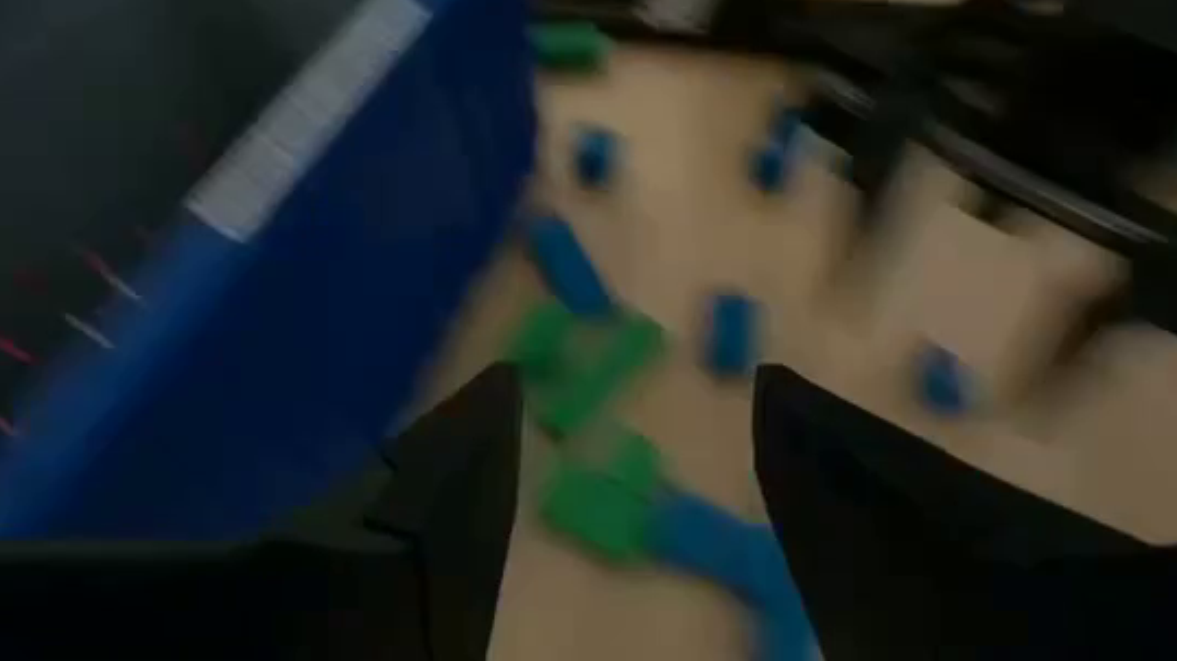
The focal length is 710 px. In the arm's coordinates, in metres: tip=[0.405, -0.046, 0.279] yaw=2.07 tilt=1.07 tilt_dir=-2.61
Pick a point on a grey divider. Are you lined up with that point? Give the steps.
Grey divider: at (114, 53)
Where the gripper would land, going straight down: below the picture
Error right in the picture ≈ -0.250 m
Error up in the picture ≈ 0.262 m
Picture right, in the arm's axes = (cos(yaw), sin(yaw)) = (cos(2.07), sin(2.07)) = (-0.479, 0.878)
Picture up, in the arm's axes = (-sin(yaw), cos(yaw)) = (-0.878, -0.479)
Move = error right * picture right + error up * picture up = -0.250 * (-0.479, 0.878) + 0.262 * (-0.878, -0.479) = (-0.110, -0.345) m
Target = tip + move = (0.405, -0.046) + (-0.110, -0.345) = (0.295, -0.391) m
Distance to move = sqrt((-0.110)^2 + (-0.345)^2) = 0.362 m
Lined up (within 0.02 m)? 0.362 >= 0.02, so no
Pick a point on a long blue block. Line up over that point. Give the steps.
Long blue block: at (569, 276)
Where the gripper would land, going straight down: below the picture
Error right in the picture ≈ -0.033 m
Error up in the picture ≈ 0.242 m
Picture right, in the arm's axes = (cos(yaw), sin(yaw)) = (cos(2.07), sin(2.07)) = (-0.479, 0.878)
Picture up, in the arm's axes = (-sin(yaw), cos(yaw)) = (-0.878, -0.479)
Move = error right * picture right + error up * picture up = -0.033 * (-0.479, 0.878) + 0.242 * (-0.878, -0.479) = (-0.197, -0.145) m
Target = tip + move = (0.405, -0.046) + (-0.197, -0.145) = (0.208, -0.191) m
Distance to move = sqrt((-0.197)^2 + (-0.145)^2) = 0.245 m
Lined up before the move (within 0.02 m)? 0.245 >= 0.02, so no
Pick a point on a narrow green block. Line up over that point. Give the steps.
Narrow green block: at (580, 397)
Where the gripper would land, going straight down: below the picture
Error right in the picture ≈ -0.028 m
Error up in the picture ≈ 0.161 m
Picture right, in the arm's axes = (cos(yaw), sin(yaw)) = (cos(2.07), sin(2.07)) = (-0.479, 0.878)
Picture up, in the arm's axes = (-sin(yaw), cos(yaw)) = (-0.878, -0.479)
Move = error right * picture right + error up * picture up = -0.028 * (-0.479, 0.878) + 0.161 * (-0.878, -0.479) = (-0.128, -0.102) m
Target = tip + move = (0.405, -0.046) + (-0.128, -0.102) = (0.277, -0.148) m
Distance to move = sqrt((-0.128)^2 + (-0.102)^2) = 0.164 m
Lined up before the move (within 0.02 m)? 0.164 >= 0.02, so no
